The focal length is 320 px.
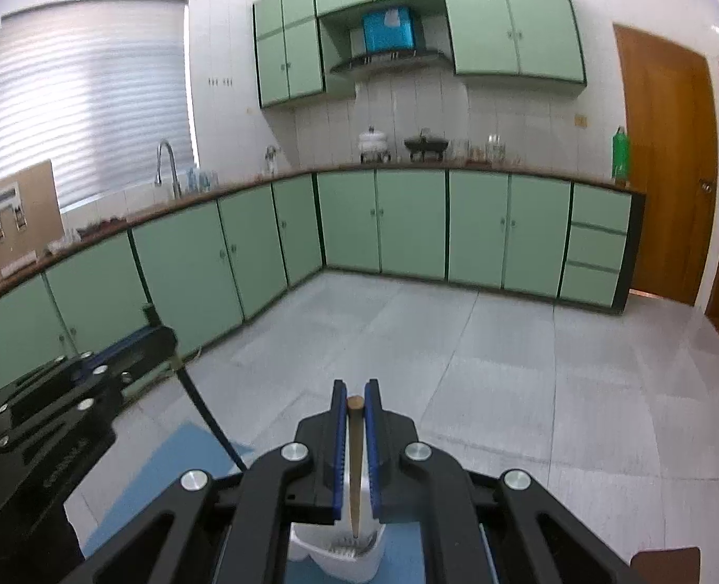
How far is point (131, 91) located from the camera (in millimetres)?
1308

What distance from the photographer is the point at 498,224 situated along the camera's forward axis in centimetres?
172.1

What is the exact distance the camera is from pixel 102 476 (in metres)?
0.786

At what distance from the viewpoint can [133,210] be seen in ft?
5.032

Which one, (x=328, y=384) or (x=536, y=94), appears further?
(x=536, y=94)

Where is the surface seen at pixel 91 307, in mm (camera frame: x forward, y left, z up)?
(991, 1110, -42)

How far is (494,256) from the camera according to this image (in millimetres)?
1816

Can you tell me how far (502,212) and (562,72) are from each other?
3.166ft

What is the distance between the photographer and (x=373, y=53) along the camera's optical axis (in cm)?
164.6

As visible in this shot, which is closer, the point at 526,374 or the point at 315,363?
the point at 526,374

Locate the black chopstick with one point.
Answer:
(207,415)

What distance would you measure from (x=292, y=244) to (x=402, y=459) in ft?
6.904

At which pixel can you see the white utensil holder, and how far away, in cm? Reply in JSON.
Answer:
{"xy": [349, 564], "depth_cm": 18.9}

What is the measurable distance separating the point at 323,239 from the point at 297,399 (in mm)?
1423

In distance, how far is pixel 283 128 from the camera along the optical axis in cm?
253.5

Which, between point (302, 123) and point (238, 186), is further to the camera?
point (302, 123)

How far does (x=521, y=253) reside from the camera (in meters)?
1.717

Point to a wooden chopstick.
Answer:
[355,472]

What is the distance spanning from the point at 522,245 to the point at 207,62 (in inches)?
97.69

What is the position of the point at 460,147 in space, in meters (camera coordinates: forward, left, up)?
(1.762, -0.613, 0.891)
